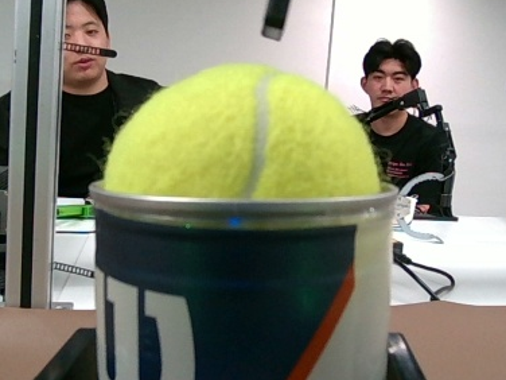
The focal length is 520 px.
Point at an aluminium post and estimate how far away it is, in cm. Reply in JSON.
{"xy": [39, 72], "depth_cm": 48.6}
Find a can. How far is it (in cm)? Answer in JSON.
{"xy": [242, 341], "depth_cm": 9.8}
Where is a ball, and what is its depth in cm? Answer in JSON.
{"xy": [242, 132], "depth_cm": 10.2}
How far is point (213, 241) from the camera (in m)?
0.096
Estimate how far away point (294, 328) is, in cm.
9.9
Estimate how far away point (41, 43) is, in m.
0.484
